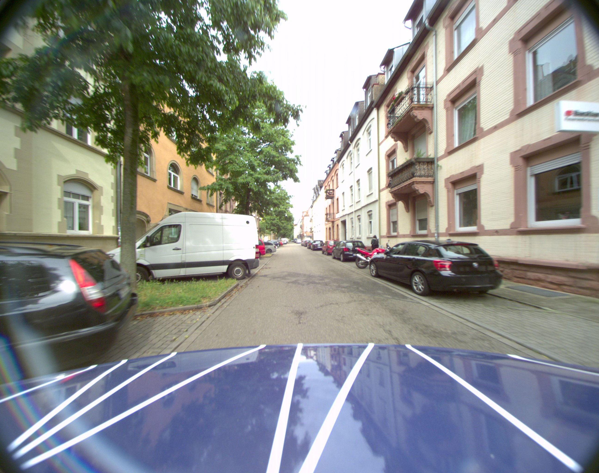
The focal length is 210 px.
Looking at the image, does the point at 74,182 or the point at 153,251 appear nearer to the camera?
the point at 153,251

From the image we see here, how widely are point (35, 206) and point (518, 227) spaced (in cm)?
1499

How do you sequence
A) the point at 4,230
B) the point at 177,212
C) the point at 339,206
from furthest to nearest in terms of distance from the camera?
the point at 339,206, the point at 177,212, the point at 4,230

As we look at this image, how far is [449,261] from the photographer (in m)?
4.71

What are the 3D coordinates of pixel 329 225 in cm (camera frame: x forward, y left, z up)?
(3496, -484, 226)

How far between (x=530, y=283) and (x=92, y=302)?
364 inches

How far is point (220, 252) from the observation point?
7.88 metres

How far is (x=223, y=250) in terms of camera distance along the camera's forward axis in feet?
26.1

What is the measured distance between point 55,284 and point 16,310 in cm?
30

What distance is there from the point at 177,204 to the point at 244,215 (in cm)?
608

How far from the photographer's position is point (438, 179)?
9196 mm

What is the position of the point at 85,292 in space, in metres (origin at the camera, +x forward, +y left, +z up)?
(2.20, 2.26, -0.57)

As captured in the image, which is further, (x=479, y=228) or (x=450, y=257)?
(x=479, y=228)

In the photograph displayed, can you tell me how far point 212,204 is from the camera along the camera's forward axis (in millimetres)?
23179

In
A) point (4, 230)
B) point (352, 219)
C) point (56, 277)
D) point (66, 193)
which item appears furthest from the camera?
point (352, 219)

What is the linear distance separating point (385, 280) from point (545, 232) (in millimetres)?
4285

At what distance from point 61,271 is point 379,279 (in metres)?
7.84

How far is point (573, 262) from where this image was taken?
16.0 feet

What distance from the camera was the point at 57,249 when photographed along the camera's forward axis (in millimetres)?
7546

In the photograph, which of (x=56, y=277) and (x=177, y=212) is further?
(x=177, y=212)

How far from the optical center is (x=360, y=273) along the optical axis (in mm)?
9758

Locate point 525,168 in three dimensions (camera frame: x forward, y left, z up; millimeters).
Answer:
(5936, -6346, 1989)

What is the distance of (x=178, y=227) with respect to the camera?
303 inches
